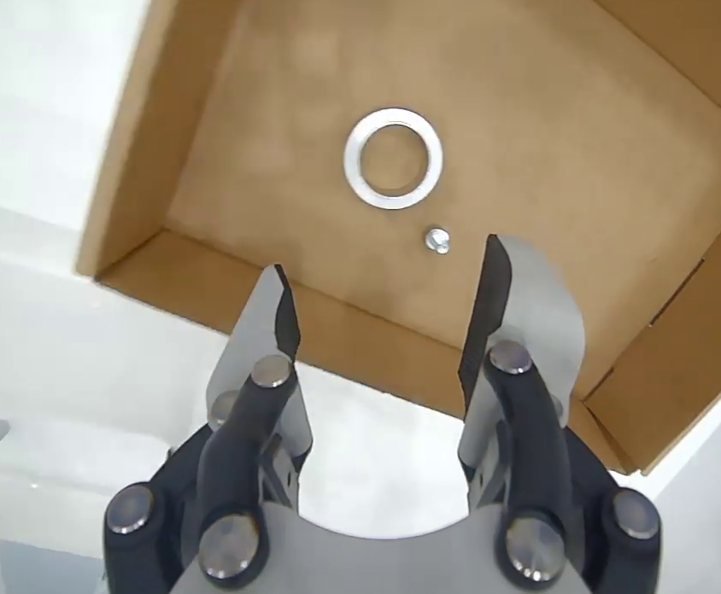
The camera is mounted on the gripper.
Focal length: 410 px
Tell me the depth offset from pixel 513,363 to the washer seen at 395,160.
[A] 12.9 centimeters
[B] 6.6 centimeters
A
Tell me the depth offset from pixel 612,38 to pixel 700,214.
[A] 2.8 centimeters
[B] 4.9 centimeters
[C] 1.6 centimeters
B
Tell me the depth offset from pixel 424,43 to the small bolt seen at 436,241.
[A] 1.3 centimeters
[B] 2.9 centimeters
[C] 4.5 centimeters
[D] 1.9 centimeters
C
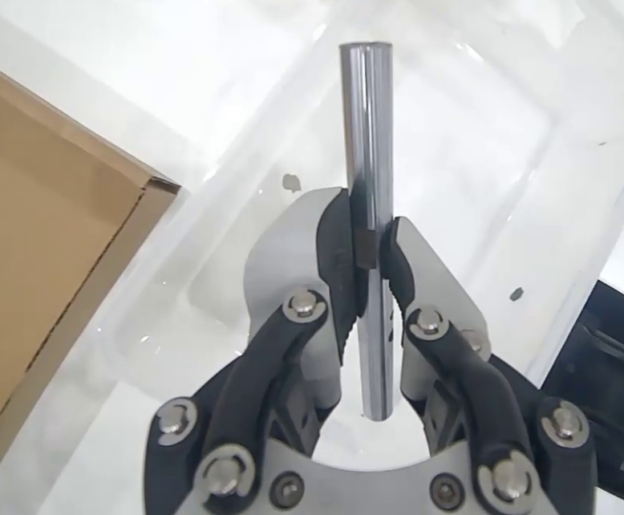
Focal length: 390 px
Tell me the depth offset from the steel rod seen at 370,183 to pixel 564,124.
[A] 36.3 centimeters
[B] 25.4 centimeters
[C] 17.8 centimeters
C
